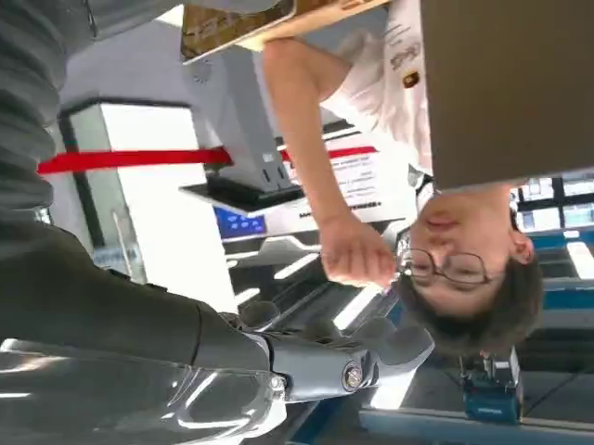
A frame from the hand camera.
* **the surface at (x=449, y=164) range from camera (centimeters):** 25.6
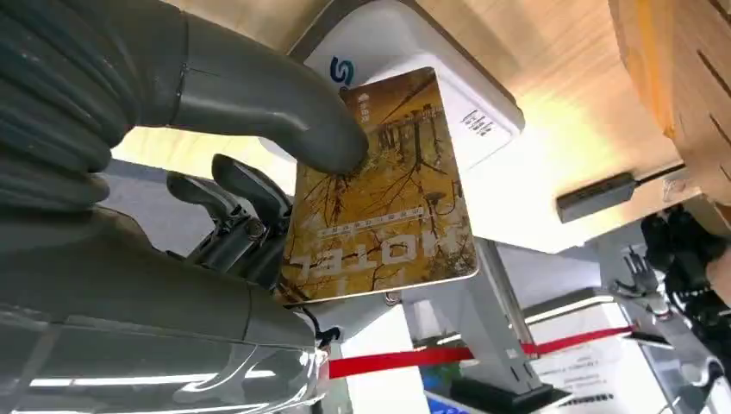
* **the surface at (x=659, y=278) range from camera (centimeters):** 169.1
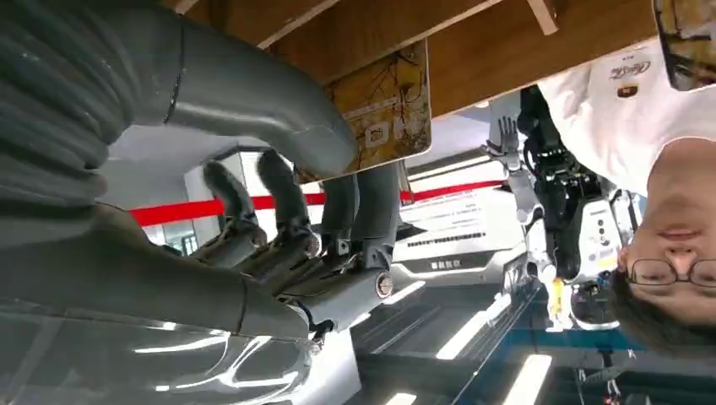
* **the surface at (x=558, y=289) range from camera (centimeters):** 184.9
